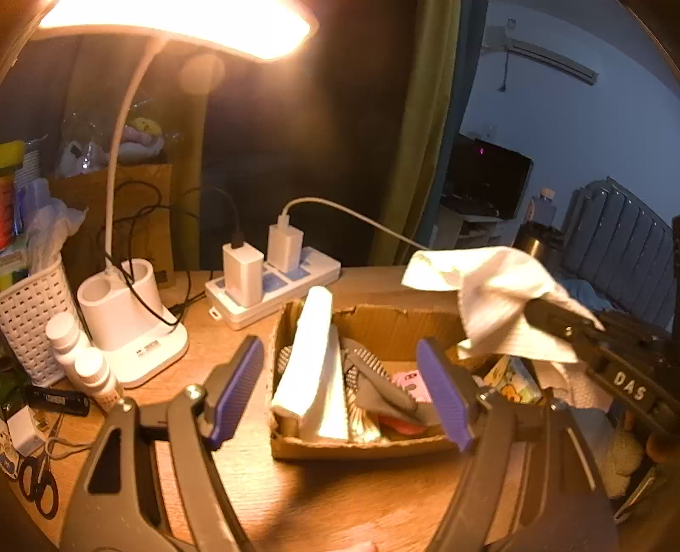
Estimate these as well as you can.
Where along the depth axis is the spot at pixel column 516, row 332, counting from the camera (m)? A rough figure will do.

0.15 meters

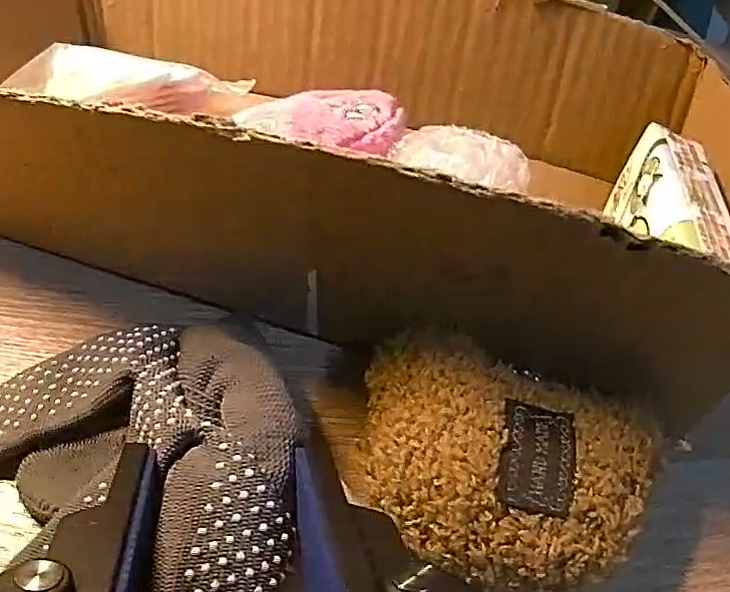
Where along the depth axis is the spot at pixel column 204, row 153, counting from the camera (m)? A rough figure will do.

0.12 meters

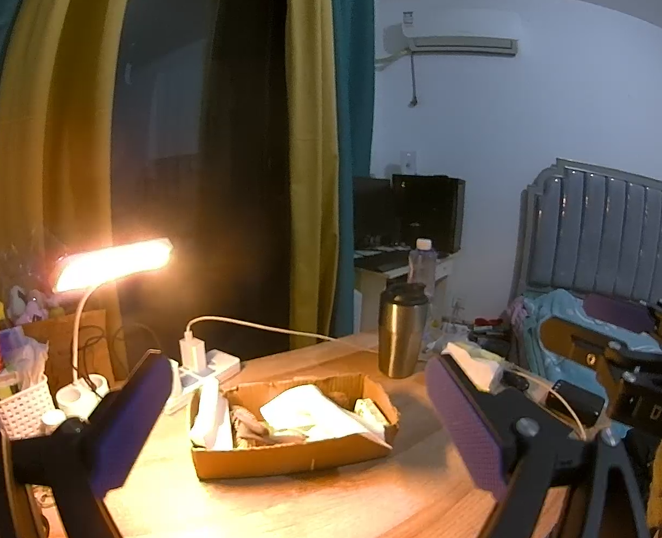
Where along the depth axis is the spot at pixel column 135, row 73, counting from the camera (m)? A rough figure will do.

0.73 meters

